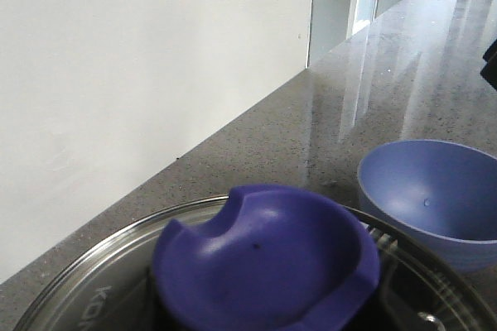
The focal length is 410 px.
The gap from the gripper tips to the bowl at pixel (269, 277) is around 0.8 cm.
